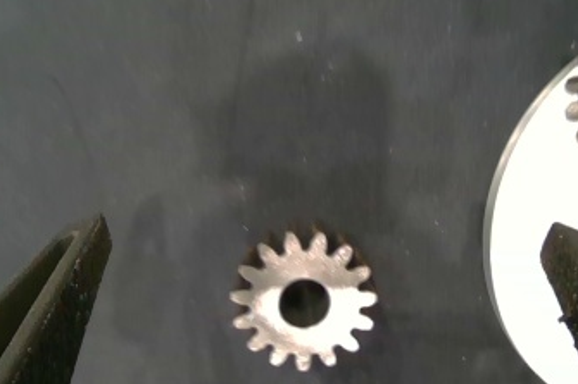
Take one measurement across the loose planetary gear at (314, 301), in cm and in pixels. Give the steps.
Real span ≈ 3.9 cm
Edge pixels: (239, 289), (362, 310)
Apparent span = √((362 − 239)² + (310 − 289)²) = 125 px
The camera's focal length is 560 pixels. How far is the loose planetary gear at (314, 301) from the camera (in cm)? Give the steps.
Depth = focal length × real span / apparent span = 560 × 3.9 / 125 = 17.5 cm
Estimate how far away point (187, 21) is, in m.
0.171
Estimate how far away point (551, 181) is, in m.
0.175
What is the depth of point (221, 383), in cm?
19.9
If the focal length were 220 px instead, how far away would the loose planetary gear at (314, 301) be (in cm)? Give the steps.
Depth = focal length × real span / apparent span = 220 × 3.9 / 125 = 6.9 cm
